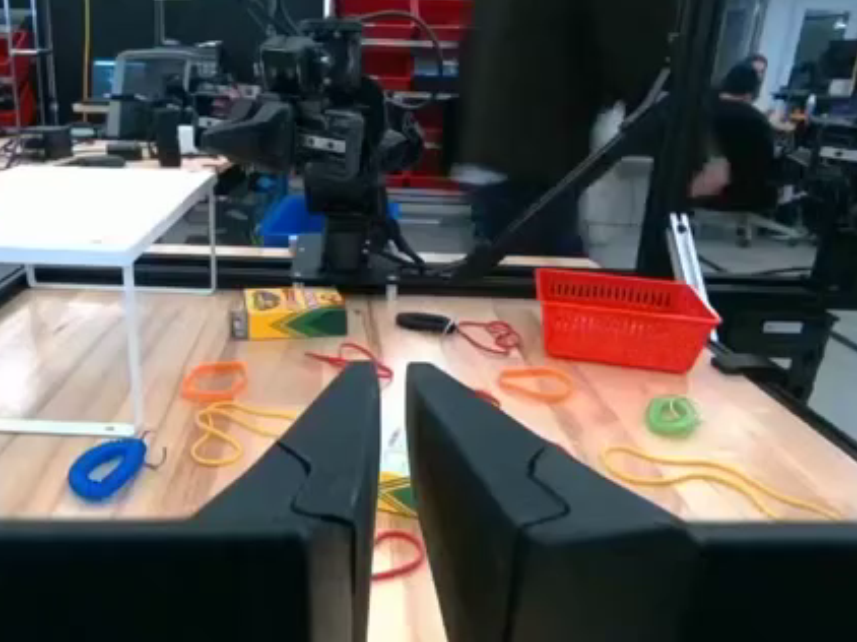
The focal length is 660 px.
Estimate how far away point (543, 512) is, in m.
0.06
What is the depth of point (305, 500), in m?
0.06
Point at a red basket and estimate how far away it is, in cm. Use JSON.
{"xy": [624, 319], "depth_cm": 58.7}
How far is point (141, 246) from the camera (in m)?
0.44
